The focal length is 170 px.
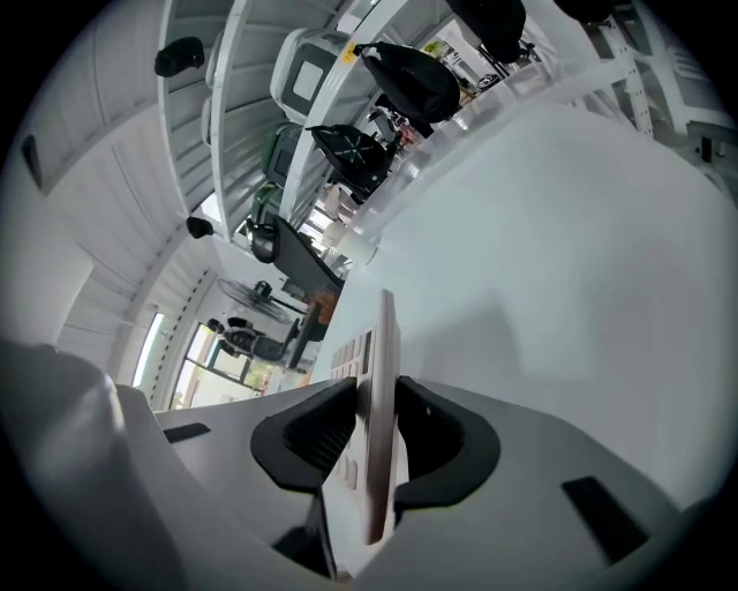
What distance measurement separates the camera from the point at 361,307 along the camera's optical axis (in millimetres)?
356

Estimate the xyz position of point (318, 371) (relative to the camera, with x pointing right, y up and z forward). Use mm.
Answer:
(-132, -177, 379)

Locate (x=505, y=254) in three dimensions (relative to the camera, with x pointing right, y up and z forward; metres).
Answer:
(0.120, 0.038, 0.138)

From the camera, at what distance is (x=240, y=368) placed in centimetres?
280.2

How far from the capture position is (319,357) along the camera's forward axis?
417 millimetres

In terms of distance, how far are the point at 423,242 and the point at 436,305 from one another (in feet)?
0.42

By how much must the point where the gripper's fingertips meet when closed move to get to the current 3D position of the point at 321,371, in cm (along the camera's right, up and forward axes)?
(-11.5, -11.7, 26.0)

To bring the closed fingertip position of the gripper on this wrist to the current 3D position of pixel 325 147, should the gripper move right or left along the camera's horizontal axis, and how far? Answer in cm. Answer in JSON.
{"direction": "left", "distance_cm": 13.8}

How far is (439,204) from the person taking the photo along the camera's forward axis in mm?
283

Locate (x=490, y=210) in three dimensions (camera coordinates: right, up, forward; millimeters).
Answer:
(137, 101, 174)

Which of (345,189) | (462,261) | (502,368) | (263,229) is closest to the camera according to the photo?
(502,368)

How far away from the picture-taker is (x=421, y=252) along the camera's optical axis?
26.4 centimetres

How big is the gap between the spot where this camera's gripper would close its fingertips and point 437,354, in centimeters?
8.0

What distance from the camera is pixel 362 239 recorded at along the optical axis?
16.95 inches

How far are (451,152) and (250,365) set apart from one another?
13.370 ft

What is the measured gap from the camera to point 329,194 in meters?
2.15

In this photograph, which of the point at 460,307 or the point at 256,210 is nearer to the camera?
the point at 460,307

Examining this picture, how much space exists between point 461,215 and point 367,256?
263 mm

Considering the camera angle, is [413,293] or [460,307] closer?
[460,307]

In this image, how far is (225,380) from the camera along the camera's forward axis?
2598 mm

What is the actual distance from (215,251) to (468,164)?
14.678 ft

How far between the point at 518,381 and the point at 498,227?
0.489 feet

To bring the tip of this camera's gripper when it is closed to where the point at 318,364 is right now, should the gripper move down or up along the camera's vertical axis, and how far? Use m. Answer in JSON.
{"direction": "down", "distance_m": 0.115}

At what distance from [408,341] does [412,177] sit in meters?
0.64

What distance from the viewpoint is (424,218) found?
1.010 ft

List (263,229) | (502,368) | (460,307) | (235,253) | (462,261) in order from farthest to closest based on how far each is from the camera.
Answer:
(235,253) > (263,229) > (462,261) > (460,307) > (502,368)

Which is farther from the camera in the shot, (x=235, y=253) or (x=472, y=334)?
(x=235, y=253)
